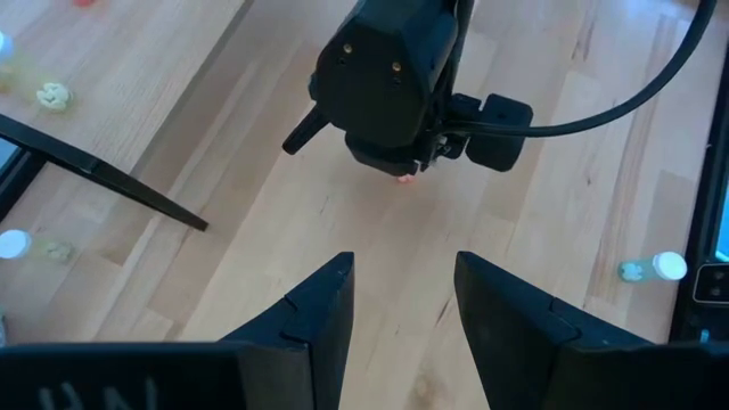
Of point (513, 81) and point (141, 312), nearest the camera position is point (141, 312).
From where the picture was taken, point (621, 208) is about 0.429 m away.
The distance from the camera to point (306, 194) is 0.422 m.
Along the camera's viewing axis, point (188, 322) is 0.379 m out.
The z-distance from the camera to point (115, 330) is 0.374 m.
